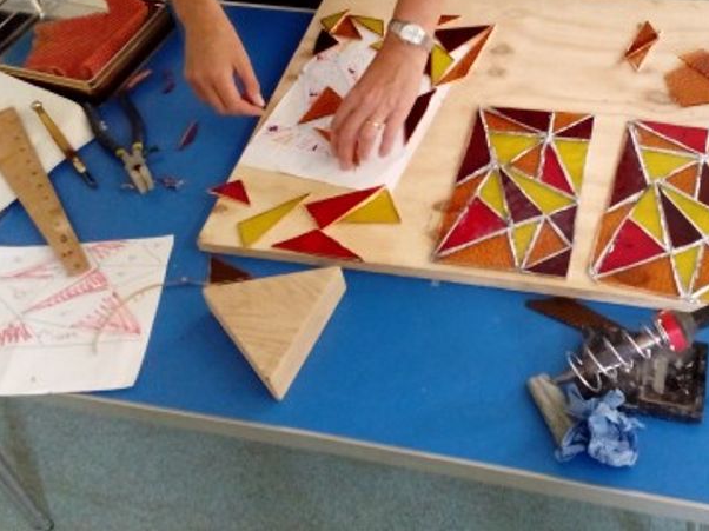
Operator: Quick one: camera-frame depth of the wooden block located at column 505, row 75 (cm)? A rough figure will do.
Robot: 133 centimetres
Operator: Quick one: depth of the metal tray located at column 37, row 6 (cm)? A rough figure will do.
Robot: 152 centimetres
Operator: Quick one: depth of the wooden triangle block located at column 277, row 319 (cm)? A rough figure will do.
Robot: 110 centimetres
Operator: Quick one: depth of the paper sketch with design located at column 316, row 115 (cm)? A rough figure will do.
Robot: 130 centimetres
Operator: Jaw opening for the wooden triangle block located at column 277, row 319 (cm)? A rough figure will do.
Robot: 12 centimetres
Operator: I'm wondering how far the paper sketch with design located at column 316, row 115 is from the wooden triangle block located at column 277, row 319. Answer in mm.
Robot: 292 millimetres
